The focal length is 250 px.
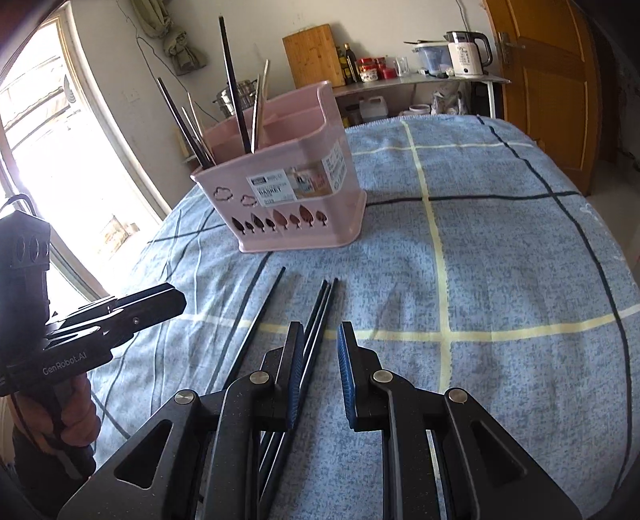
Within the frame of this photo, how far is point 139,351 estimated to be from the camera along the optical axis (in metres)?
0.224

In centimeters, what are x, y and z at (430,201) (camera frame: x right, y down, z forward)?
(11.6, -6.9, 23.0)

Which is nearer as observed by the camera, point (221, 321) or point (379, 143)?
point (221, 321)

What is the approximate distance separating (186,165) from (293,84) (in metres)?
0.854

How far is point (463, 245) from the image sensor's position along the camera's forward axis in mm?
178

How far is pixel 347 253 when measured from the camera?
0.726 ft

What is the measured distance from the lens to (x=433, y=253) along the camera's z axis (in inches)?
7.26

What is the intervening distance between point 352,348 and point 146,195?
1.531m

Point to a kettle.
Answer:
(466, 60)

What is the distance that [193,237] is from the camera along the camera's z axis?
357 millimetres

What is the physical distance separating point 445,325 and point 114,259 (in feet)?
13.266

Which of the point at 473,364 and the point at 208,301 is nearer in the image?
the point at 473,364

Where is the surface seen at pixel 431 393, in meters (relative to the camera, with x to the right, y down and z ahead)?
(0.040, 0.044, 0.072)

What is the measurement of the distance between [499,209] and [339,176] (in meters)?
0.161

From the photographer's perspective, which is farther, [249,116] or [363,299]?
[249,116]

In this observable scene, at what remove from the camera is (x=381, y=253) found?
0.676 feet

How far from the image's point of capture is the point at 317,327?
179 mm

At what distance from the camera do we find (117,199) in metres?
2.437
